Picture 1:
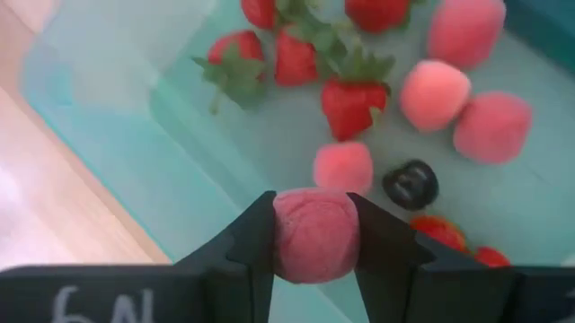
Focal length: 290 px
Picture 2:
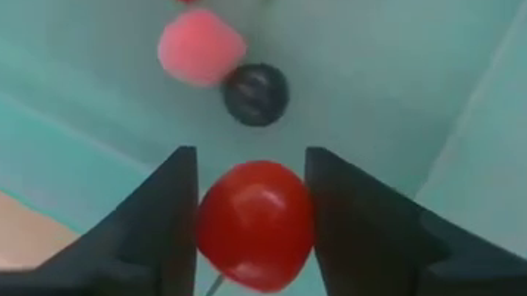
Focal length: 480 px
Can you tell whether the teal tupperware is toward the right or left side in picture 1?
Left
